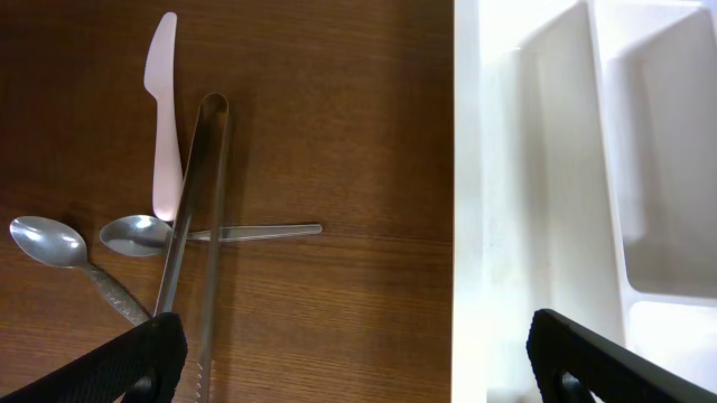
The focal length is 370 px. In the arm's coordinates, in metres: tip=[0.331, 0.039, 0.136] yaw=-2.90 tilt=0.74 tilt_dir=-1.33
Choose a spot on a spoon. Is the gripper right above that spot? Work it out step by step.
Spoon: pixel (50, 242)
Spot straight below the gripper: (357, 318)
Gap right in the image ≈ -0.194 m
Gap up in the image ≈ 0.044 m
Image right, in the arm's axes = (cos(yaw), sin(yaw)) = (cos(-2.90), sin(-2.90)) = (-0.971, -0.239)
Image up, in the arm's axes = (-sin(yaw), cos(yaw)) = (0.239, -0.971)
Move = gap right · image right + gap up · image up = -0.194 · (-0.971, -0.239) + 0.044 · (0.239, -0.971) = (0.199, 0.004) m
Goal = tip + move = (0.331, 0.039) + (0.199, 0.004) = (0.530, 0.043) m
Distance to move = √(0.199² + 0.004²) = 0.199 m
Lined up (within 0.02 m)? 0.199 ≥ 0.02, so no
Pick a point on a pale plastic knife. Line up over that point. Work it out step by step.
Pale plastic knife: pixel (160, 57)
Spot straight below the gripper: (357, 318)
Gap right in the image ≈ -0.156 m
Gap up in the image ≈ 0.193 m
Image right, in the arm's axes = (cos(yaw), sin(yaw)) = (cos(-2.90), sin(-2.90)) = (-0.971, -0.239)
Image up, in the arm's axes = (-sin(yaw), cos(yaw)) = (0.239, -0.971)
Move = gap right · image right + gap up · image up = -0.156 · (-0.971, -0.239) + 0.193 · (0.239, -0.971) = (0.198, -0.150) m
Goal = tip + move = (0.331, 0.039) + (0.198, -0.150) = (0.529, -0.111) m
Distance to move = √(0.198² + (-0.150)²) = 0.248 m
Lined up to begin with (within 0.02 m)? 0.248 ≥ 0.02, so no
